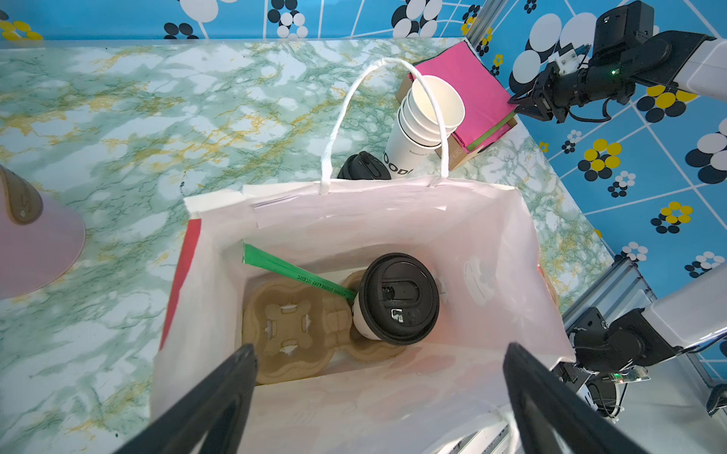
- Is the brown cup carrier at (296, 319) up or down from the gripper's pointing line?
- Down.
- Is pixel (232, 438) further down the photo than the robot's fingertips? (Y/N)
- Y.
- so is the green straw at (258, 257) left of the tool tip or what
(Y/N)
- Y.
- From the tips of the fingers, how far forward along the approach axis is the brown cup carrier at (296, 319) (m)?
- 0.181 m.
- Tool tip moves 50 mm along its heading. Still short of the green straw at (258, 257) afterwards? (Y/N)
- Y.
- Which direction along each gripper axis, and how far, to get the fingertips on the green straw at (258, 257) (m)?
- Left 0.089 m / down 0.028 m / forward 0.097 m.
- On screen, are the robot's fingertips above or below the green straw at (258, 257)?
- Below.
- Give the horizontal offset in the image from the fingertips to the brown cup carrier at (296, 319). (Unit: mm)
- Left 106 mm.
